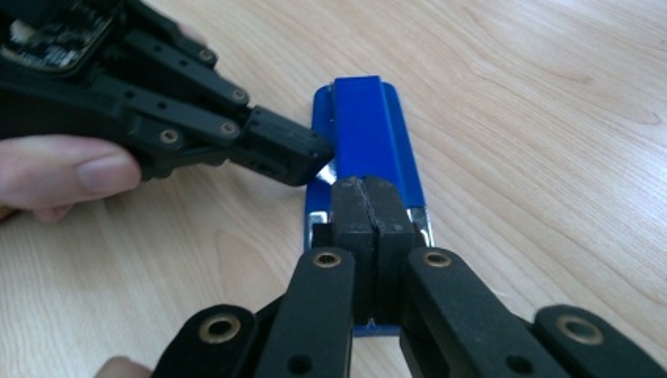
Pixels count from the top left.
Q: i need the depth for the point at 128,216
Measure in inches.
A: approximately 6.9 inches
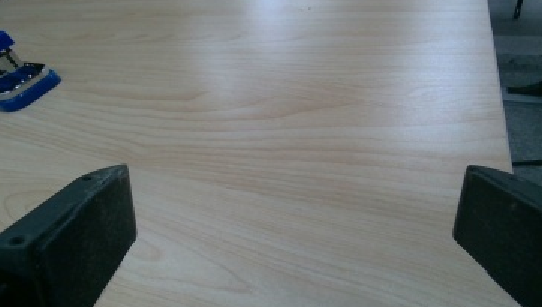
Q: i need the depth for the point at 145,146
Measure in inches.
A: approximately 8.6 inches
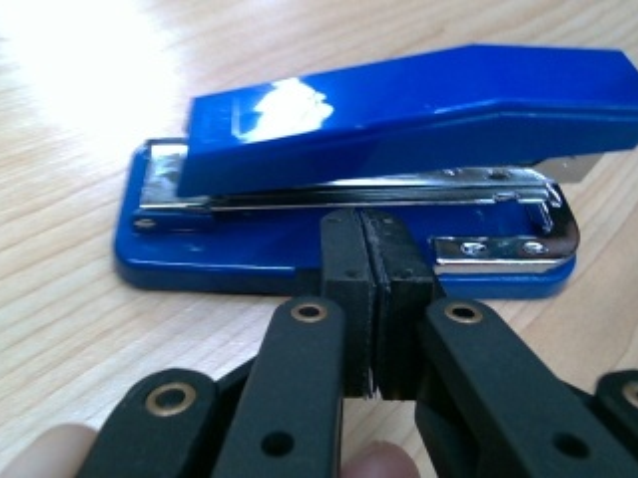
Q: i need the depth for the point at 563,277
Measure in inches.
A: approximately 4.8 inches
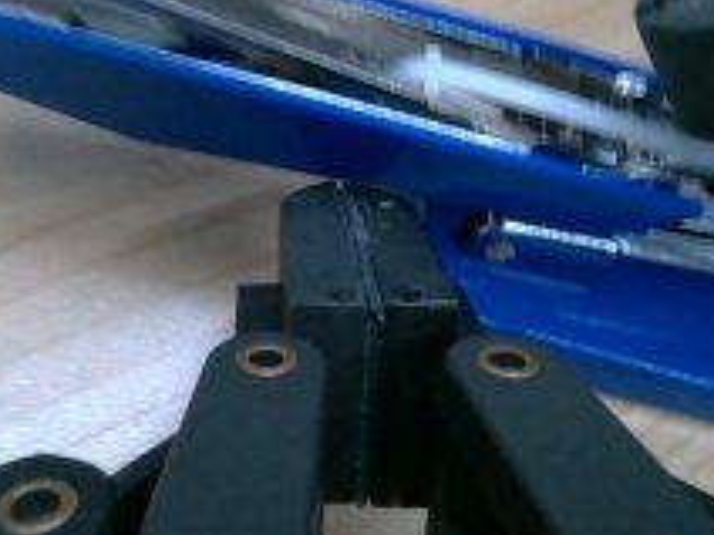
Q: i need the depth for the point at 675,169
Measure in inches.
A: approximately 4.2 inches
